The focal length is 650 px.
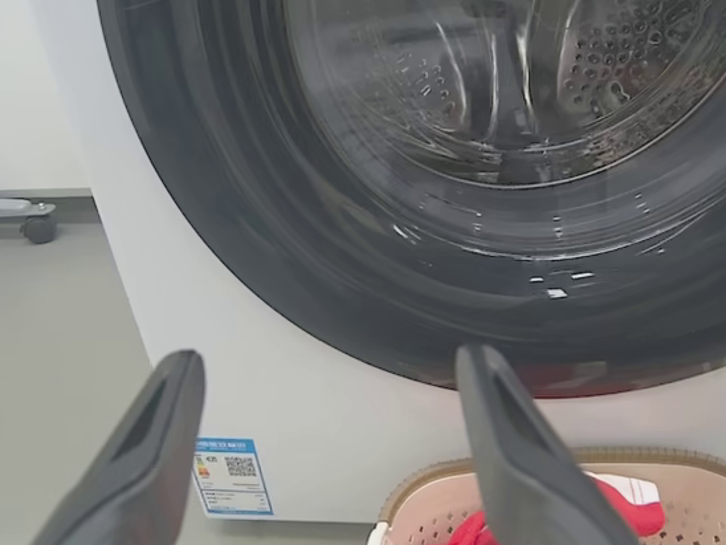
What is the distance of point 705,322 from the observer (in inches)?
15.76

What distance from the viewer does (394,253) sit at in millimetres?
419

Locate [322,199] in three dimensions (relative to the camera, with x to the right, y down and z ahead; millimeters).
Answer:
(-25, -45, 406)

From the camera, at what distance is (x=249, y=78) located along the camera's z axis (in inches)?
14.50

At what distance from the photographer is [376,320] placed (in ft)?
1.44

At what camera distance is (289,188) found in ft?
1.31

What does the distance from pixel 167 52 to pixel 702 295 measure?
13.40 inches

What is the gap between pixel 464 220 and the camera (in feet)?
1.38

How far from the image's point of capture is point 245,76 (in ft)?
1.21

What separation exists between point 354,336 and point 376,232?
7.7 centimetres

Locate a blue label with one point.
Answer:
[231, 476]

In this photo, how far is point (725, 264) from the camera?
1.270ft

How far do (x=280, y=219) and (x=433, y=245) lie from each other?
0.10m

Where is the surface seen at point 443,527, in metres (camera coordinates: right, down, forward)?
(0.060, 0.189, 0.477)

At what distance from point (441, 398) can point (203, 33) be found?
30.7 centimetres
